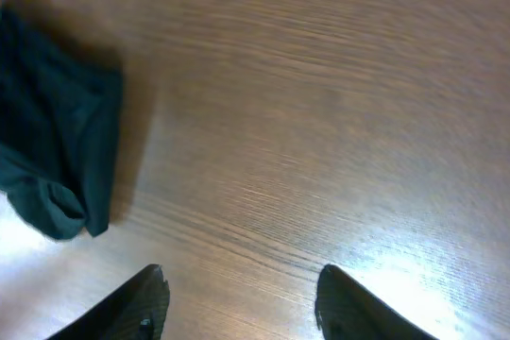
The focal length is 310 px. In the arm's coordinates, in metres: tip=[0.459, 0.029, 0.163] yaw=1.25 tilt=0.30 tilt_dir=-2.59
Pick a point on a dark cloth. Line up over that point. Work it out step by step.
Dark cloth: at (30, 102)
Going straight down, the gripper lands at: (288, 163)
Offset right in the picture: about -0.218 m
Offset up in the picture: about 0.050 m
Picture right, in the arm's axes = (cos(yaw), sin(yaw)) = (cos(1.25), sin(1.25)) = (0.315, 0.949)
Picture up, in the arm's axes = (-sin(yaw), cos(yaw)) = (-0.949, 0.315)
Move = offset right * picture right + offset up * picture up = -0.218 * (0.315, 0.949) + 0.050 * (-0.949, 0.315) = (-0.116, -0.191) m
New position = tip + move = (0.459, 0.029) + (-0.116, -0.191) = (0.343, -0.162) m
Distance to move = sqrt((-0.116)^2 + (-0.191)^2) = 0.223 m
Already lined up (within 0.02 m)? 0.223 >= 0.02, so no
